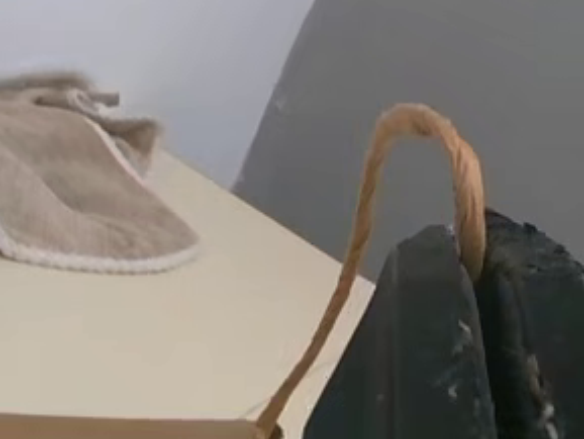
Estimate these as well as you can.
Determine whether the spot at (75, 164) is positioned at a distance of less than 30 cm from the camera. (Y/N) N
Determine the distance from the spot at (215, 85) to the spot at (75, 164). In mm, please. ~337 mm
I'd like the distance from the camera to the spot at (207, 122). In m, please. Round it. ~1.00 m
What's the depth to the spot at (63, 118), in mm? ~667 mm
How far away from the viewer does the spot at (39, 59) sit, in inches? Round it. ~29 in
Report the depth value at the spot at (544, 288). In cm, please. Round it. ~7 cm
